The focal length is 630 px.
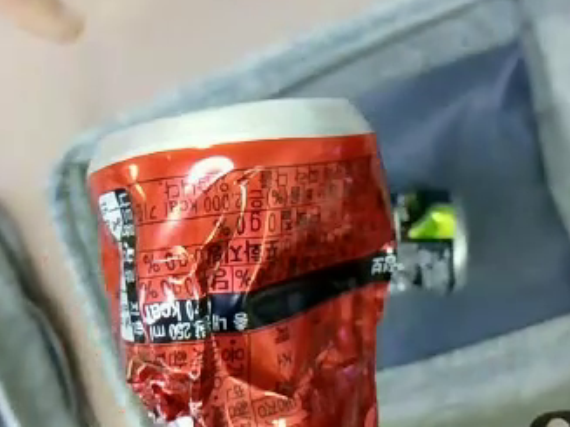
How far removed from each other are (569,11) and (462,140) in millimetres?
95

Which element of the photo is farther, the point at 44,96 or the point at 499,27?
the point at 44,96

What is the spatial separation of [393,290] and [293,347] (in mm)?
257

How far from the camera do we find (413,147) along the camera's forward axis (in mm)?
328

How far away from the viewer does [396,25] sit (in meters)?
0.262

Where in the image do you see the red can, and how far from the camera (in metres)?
(250, 338), 0.098 metres

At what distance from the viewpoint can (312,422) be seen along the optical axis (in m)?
0.104

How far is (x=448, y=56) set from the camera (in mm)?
314

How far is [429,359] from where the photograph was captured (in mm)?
356

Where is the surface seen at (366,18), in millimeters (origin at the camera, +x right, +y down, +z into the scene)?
(34, -81, 255)

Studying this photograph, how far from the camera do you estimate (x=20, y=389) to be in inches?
13.60

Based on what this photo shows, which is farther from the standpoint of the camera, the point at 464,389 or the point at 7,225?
the point at 7,225

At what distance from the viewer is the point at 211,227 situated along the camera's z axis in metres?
0.096

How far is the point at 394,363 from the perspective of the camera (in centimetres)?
36.1

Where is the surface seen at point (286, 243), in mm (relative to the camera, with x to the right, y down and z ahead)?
(0, 5, 99)

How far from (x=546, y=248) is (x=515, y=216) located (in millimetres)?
26

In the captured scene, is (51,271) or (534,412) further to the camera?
(51,271)

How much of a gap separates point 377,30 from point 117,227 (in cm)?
19.3
